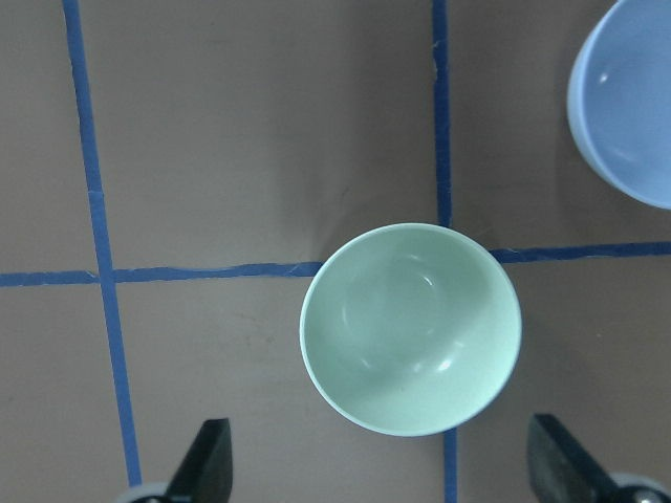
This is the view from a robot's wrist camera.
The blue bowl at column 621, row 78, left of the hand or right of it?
Right.
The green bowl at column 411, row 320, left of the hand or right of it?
Right.
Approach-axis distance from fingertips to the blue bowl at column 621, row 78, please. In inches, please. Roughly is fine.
7 inches.
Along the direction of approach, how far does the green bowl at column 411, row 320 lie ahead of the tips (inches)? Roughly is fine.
7 inches.
